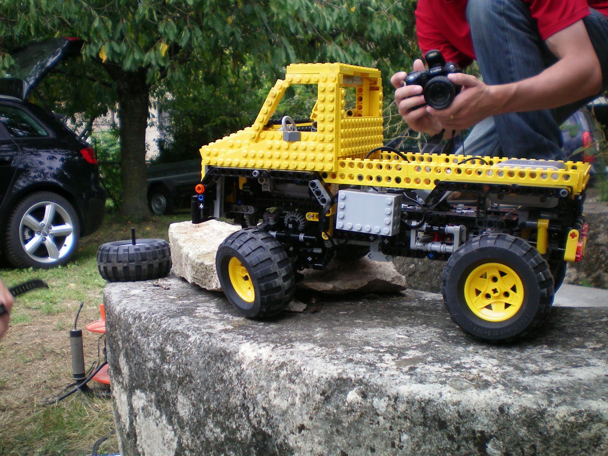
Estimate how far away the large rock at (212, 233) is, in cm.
72.6
